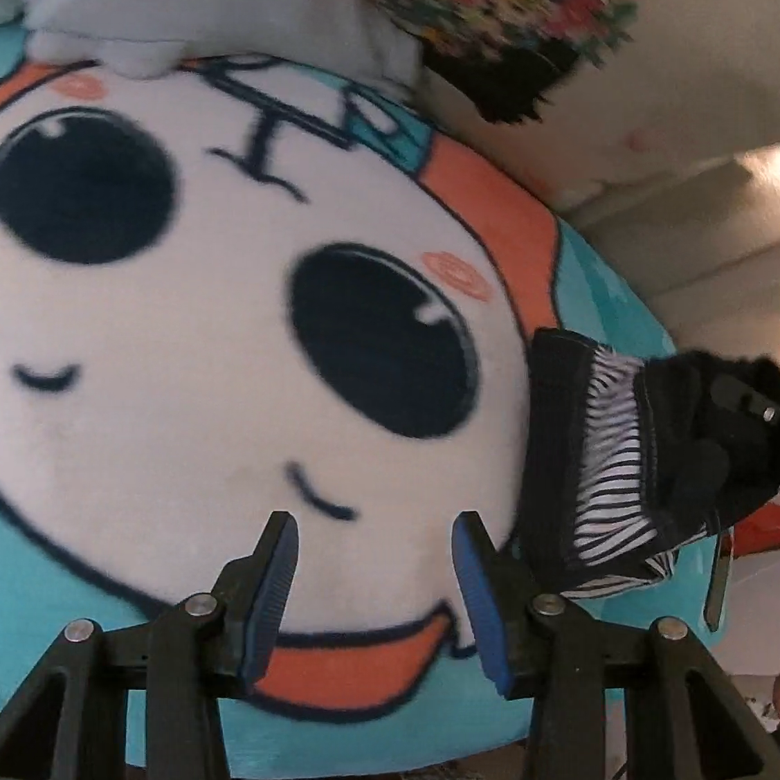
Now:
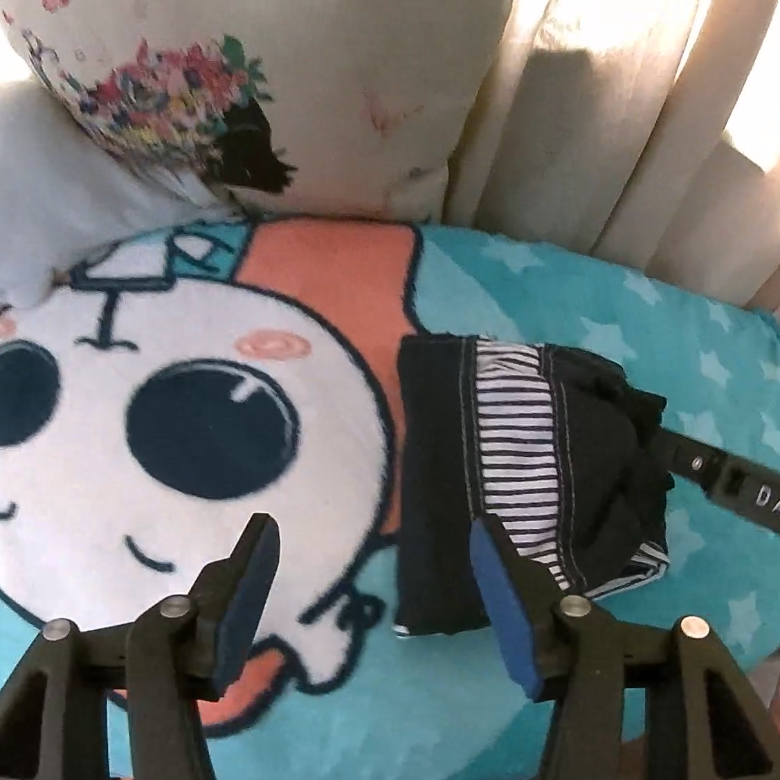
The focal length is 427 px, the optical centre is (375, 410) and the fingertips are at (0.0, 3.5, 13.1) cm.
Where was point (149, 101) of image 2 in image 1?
out of view
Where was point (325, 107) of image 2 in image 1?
[621, 106]
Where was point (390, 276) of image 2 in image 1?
[541, 255]
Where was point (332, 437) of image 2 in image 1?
[503, 399]
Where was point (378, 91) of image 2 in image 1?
[656, 125]
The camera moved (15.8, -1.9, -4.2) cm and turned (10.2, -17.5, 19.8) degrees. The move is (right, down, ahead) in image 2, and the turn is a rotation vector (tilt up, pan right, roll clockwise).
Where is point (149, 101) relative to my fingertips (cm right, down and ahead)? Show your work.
In image 1: out of view, so can't triangulate
Depth by eye: about 18.1 cm
Right of the camera: about -13.8 cm
Down from the camera: about -18.9 cm
From the fingertips = (right, down, depth) - fingertips = (-13.8, -18.9, 18.1) - (0.0, 3.5, 13.1) = (-13.8, -22.4, 5.0) cm
Between the fingers? no
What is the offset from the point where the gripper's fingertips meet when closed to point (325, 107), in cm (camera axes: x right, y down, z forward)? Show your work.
In image 1: (621, 106)
Lens distortion: too large to triangulate
Depth by eye: about 20.3 cm
Right of the camera: about -2.9 cm
Down from the camera: about -17.8 cm
From the fingertips = (right, down, depth) - fingertips = (-2.9, -17.8, 20.3) - (0.0, 3.5, 13.1) = (-2.9, -21.3, 7.2) cm
Between the fingers? no
